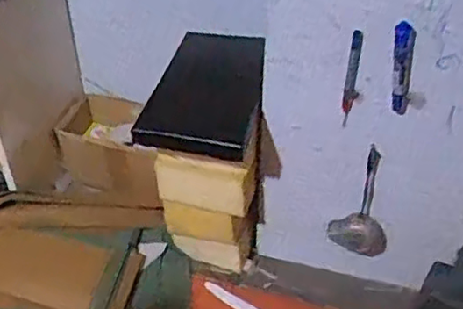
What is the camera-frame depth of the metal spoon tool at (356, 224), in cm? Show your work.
Edge pixels: (376, 148), (327, 238)
True span parallel to the image plane ~ 16.0 cm
Apparent span = sqrt((376 - 327)**2 + (238 - 148)**2) = 102 px
Focal length ~ 640 px
Depth = focal length * true span / apparent span = 640 * 16.0 / 102 = 100.4 cm
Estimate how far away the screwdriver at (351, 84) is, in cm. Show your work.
Edge pixels: (359, 30), (345, 127)
True span parallel to the image plane ~ 13.5 cm
Apparent span = sqrt((359 - 345)**2 + (127 - 30)**2) = 98 px
Depth = focal length * true span / apparent span = 640 * 13.5 / 98 = 88.2 cm
